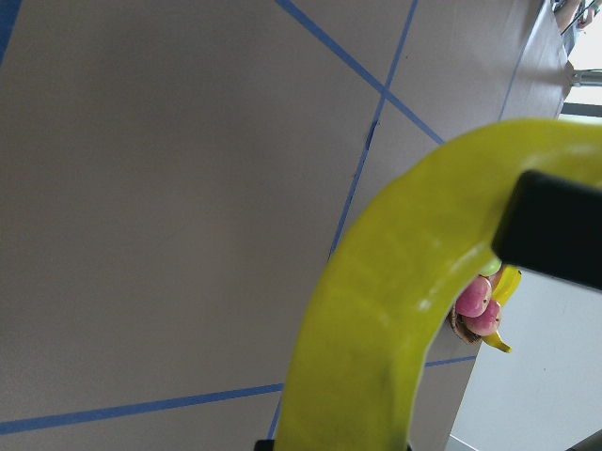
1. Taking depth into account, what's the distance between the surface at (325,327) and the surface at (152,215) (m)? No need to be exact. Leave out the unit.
0.27
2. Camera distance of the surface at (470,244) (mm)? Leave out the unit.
113
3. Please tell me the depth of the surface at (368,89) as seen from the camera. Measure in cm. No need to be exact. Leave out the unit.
52
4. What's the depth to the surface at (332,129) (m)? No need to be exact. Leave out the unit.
0.49
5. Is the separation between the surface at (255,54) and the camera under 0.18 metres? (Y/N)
N
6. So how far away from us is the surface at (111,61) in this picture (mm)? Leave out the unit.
304
